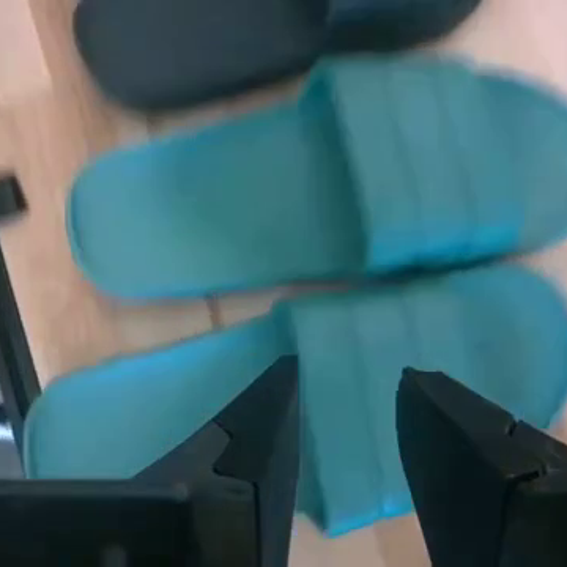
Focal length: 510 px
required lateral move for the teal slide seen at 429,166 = right
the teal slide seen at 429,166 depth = 22 cm
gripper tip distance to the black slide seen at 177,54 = 22 cm
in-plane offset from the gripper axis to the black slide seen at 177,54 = 8 cm left, 8 cm up
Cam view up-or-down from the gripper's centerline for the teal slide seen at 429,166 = up
